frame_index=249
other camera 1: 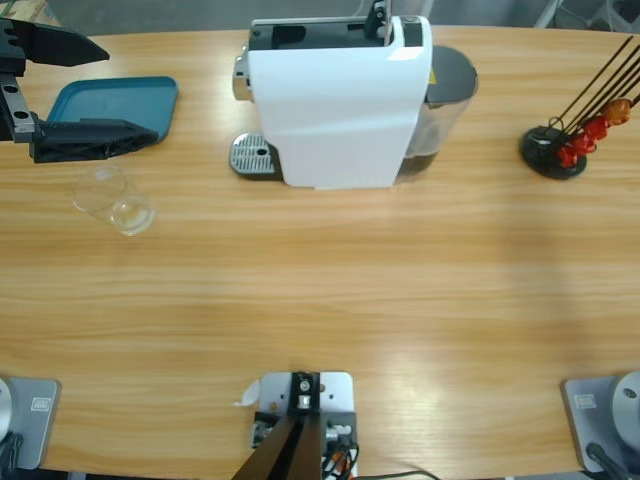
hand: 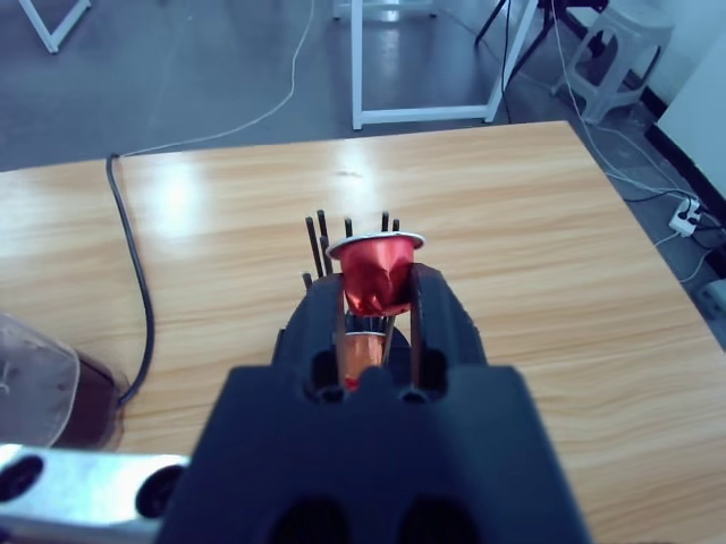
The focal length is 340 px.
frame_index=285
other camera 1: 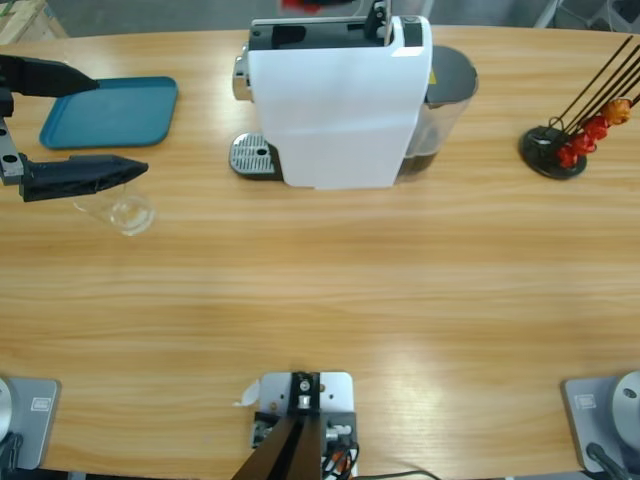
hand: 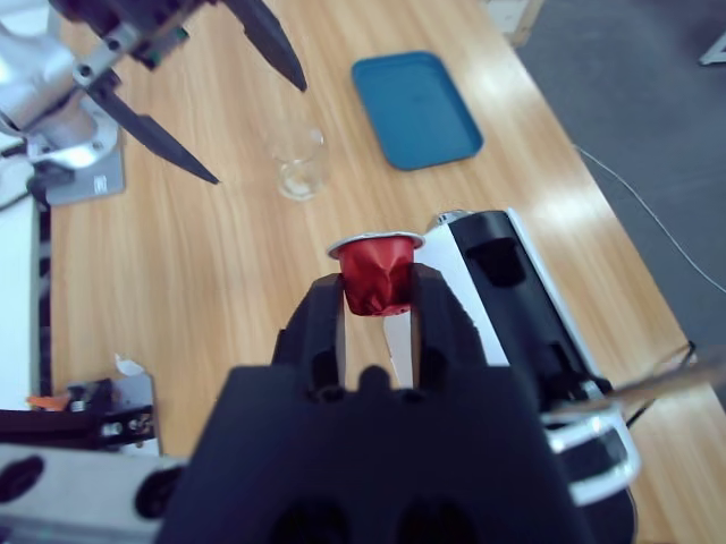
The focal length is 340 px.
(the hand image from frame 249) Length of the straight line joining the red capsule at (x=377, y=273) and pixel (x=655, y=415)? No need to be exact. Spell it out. Thirty-seven centimetres.
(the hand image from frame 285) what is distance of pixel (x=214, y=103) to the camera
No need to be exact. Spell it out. Fifty-three centimetres.
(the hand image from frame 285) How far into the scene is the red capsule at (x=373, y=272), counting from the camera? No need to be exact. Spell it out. Twelve centimetres.
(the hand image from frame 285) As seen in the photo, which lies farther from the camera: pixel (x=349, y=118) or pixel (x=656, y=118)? Pixel (x=656, y=118).
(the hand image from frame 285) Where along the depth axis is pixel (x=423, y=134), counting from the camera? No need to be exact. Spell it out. Fifty-five centimetres.
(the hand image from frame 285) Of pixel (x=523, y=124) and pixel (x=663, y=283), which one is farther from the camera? Pixel (x=663, y=283).
